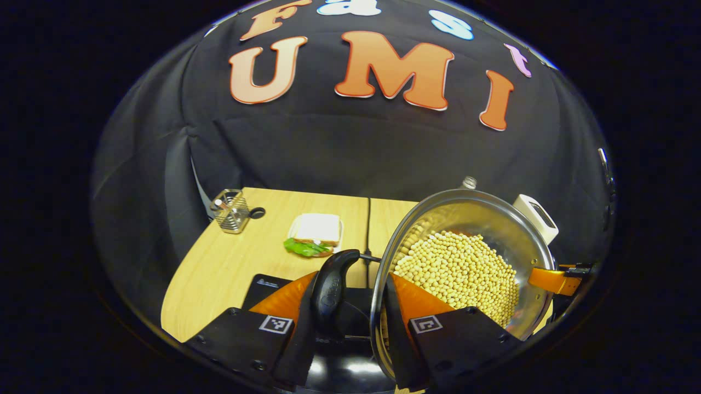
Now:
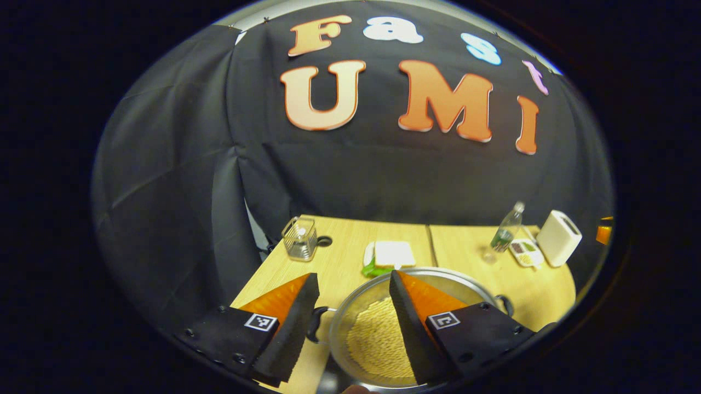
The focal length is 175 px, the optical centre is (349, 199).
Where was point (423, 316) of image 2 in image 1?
on the gripper
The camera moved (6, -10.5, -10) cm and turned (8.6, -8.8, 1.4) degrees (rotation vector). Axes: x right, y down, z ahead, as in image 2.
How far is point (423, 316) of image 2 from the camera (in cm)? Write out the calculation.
Same point in image 1: it moves with the camera, so can't triangulate
Estimated depth ≈ 7.2 cm
